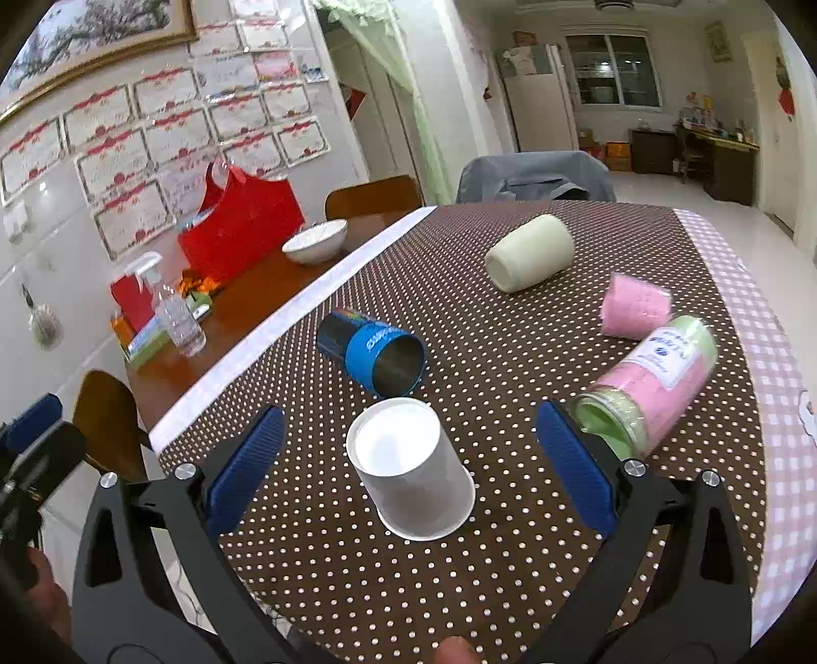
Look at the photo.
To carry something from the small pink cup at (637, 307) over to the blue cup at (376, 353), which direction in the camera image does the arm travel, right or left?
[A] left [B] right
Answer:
A
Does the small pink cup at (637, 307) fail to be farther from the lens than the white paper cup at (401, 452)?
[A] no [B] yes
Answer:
A
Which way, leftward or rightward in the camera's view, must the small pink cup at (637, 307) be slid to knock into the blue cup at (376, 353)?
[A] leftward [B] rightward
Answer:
A
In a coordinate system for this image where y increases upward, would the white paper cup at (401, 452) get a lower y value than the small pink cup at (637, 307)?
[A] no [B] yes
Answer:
B
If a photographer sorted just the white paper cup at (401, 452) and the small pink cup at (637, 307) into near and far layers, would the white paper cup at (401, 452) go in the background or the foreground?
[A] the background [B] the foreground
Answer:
B
